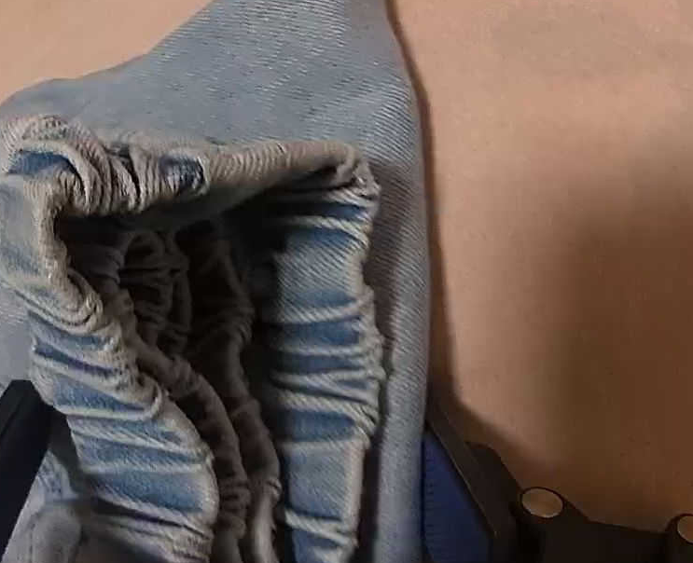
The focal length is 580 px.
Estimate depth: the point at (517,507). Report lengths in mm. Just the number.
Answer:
79
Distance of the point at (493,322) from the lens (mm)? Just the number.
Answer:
97
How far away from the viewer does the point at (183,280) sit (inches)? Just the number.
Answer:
3.9
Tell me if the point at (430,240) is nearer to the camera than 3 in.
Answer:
No.
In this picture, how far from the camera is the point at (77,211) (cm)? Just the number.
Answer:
7.5
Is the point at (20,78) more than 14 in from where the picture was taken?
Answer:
No.
